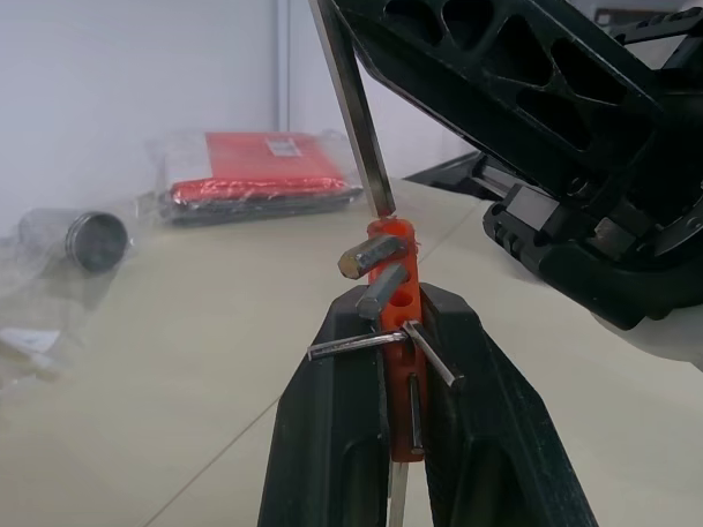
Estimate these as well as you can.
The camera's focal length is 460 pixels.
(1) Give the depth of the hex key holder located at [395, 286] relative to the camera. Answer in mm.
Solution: 79 mm
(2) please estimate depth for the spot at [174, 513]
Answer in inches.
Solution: 9.1 in
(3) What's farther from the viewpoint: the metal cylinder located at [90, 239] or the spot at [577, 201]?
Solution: The metal cylinder located at [90, 239]
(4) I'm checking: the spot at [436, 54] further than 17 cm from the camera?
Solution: No
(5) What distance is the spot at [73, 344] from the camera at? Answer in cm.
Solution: 33.6 cm
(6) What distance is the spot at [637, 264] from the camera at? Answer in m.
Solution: 0.091 m
